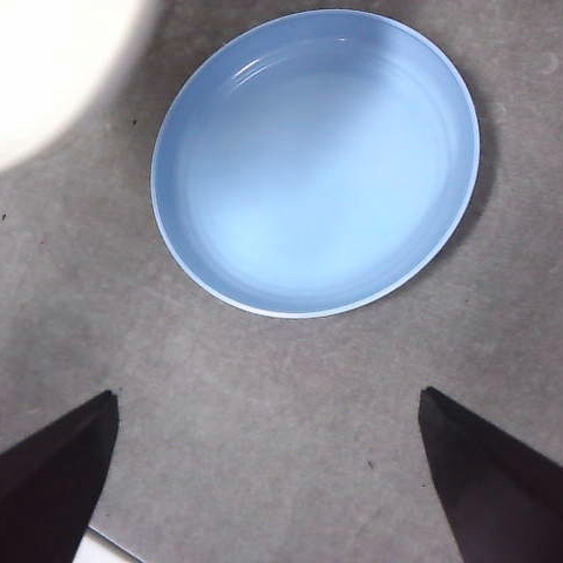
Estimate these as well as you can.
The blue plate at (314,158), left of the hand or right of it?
Right
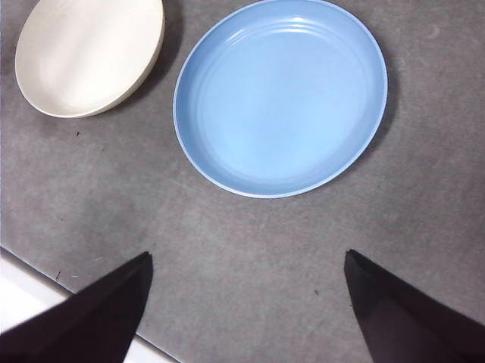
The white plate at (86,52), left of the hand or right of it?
Left
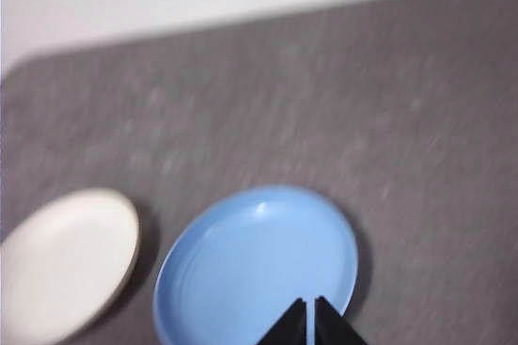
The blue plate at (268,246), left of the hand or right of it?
Left
